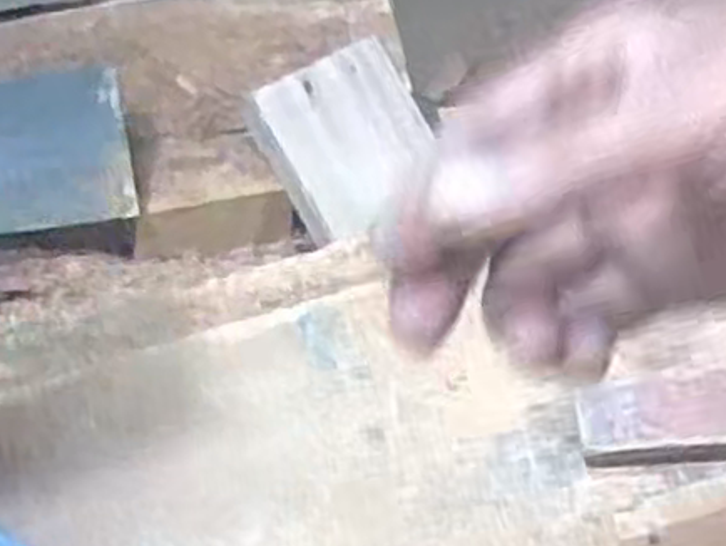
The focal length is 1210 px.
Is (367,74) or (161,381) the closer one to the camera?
(161,381)

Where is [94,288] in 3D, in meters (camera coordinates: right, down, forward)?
(-0.177, 0.010, 0.803)

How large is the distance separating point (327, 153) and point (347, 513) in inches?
12.13

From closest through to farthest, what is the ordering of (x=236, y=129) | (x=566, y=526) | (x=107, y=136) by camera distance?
(x=566, y=526) → (x=107, y=136) → (x=236, y=129)

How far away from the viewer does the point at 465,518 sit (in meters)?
0.58

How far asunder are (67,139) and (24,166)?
0.107 feet

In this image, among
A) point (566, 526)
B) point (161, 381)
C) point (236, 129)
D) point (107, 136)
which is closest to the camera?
point (566, 526)

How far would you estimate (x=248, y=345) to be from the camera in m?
0.65

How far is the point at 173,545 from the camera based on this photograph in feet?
1.91

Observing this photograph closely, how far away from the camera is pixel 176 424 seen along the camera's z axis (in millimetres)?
622

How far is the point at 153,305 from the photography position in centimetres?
67.4

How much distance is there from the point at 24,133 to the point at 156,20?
13.7 cm

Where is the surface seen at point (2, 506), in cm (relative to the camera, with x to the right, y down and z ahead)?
(-17.7, 11.5, 60.0)

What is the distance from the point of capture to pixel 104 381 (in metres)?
0.64

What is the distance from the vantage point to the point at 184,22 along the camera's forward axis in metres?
0.86

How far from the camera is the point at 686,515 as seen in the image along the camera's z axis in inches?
21.48

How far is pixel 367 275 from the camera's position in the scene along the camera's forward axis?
0.67 meters

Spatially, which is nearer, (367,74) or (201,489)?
(201,489)

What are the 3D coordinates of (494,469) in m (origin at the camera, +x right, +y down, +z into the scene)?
(0.063, 0.095, 0.587)

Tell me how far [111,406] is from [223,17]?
351 millimetres

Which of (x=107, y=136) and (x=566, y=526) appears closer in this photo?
(x=566, y=526)

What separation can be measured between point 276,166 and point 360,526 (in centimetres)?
31.7

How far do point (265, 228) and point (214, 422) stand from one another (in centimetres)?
25.9
